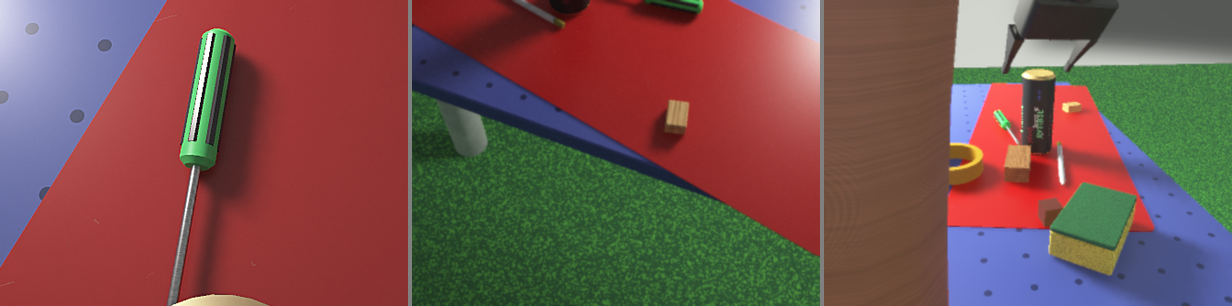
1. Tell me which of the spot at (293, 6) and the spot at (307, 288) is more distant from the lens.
The spot at (293, 6).
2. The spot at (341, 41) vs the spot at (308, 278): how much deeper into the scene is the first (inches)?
1.6 inches.
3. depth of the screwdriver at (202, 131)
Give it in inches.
10.0 inches.
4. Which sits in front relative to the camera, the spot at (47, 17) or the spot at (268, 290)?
The spot at (268, 290).
